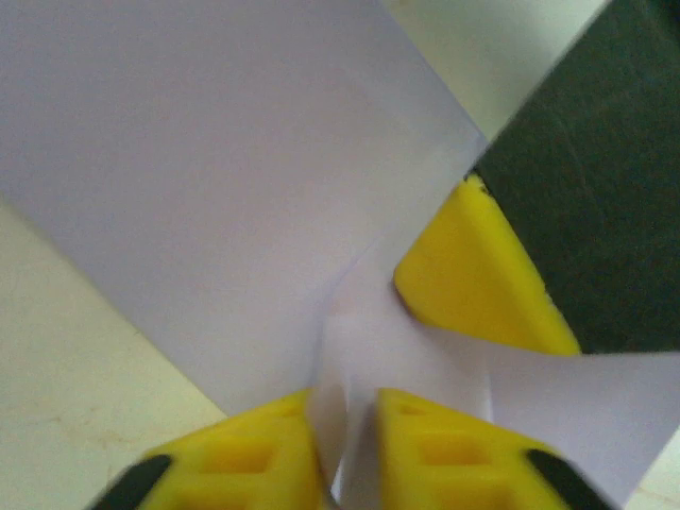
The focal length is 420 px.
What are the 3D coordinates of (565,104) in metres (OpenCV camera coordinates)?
(0.033, -0.022, 0.061)

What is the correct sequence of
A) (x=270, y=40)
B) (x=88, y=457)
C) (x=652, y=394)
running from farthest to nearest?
(x=652, y=394) > (x=270, y=40) > (x=88, y=457)

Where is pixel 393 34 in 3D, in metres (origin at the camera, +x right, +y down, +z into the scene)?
(0.014, -0.059, 0.112)

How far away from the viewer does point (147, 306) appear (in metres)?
0.085

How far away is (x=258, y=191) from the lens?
9.5 centimetres

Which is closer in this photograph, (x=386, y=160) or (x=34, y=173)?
(x=34, y=173)

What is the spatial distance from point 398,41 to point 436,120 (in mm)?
23

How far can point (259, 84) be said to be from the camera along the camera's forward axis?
0.321 feet

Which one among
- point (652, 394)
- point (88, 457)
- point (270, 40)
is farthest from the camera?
point (652, 394)

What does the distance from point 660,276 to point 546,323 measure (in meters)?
0.017

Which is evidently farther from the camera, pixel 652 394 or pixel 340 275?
pixel 652 394

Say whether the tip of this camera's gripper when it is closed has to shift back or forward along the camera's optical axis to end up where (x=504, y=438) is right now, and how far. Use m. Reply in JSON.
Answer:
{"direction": "back", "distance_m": 0.026}

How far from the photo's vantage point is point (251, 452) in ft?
0.238

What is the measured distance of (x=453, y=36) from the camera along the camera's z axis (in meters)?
0.119

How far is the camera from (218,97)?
3.71 inches

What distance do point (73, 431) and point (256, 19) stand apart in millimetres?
97

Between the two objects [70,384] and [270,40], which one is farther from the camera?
[270,40]

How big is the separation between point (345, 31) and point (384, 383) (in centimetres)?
8.9

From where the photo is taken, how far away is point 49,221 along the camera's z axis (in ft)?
0.265

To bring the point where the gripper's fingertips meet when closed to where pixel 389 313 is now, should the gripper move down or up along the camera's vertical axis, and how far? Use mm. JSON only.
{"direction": "up", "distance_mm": 20}

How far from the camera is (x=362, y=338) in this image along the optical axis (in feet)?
0.331

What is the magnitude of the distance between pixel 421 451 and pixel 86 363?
0.065 m

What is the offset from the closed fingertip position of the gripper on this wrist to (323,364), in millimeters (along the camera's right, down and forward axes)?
(-6, -9, 3)

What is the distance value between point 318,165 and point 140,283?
0.048 m

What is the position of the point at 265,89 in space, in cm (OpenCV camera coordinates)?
(-1.8, -3.9, 9.8)

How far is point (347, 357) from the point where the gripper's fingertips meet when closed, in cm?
1.2

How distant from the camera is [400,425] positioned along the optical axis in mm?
72
